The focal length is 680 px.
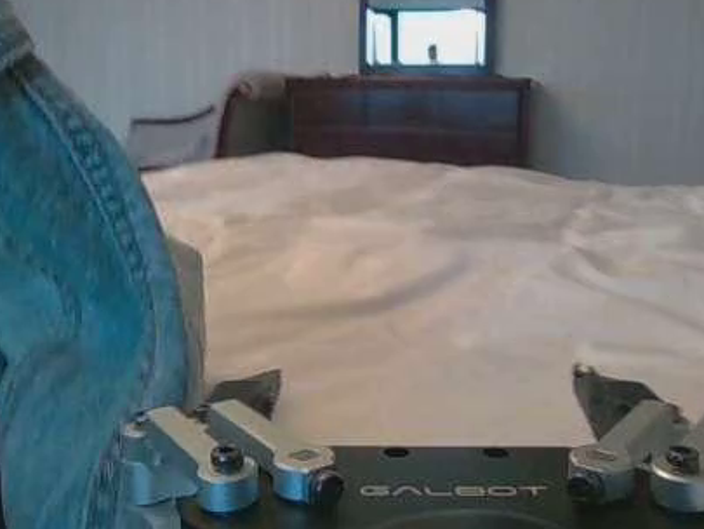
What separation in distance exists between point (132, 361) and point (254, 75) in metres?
3.050

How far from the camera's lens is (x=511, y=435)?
359mm

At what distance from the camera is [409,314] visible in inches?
21.65

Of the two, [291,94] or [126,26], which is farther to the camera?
[126,26]

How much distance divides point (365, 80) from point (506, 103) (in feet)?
2.172

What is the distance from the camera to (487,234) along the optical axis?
74.5 cm

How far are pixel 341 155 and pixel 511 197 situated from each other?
214.8cm

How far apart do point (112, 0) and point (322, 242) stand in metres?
3.873

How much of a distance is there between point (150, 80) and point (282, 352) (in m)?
3.908

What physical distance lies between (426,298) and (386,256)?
0.098 metres

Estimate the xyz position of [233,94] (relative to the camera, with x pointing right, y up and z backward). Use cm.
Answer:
(-53.3, 77.2, -309.0)

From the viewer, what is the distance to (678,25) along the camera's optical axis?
3070 mm

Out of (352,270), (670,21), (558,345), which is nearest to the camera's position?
(558,345)

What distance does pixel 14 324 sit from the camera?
0.797 feet

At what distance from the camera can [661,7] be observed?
10.098ft

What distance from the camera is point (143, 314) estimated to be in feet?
0.755

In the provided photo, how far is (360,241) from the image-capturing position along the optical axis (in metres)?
0.717

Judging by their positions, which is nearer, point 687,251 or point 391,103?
point 687,251

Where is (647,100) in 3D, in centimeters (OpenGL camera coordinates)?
(144.1, 80.2, -318.8)

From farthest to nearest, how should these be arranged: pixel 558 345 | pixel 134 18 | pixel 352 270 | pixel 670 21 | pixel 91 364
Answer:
1. pixel 134 18
2. pixel 670 21
3. pixel 352 270
4. pixel 558 345
5. pixel 91 364

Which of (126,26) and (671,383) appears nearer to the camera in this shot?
(671,383)

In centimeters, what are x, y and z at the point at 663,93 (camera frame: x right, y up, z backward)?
(150.7, 83.0, -315.7)

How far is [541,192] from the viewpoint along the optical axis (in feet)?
4.159
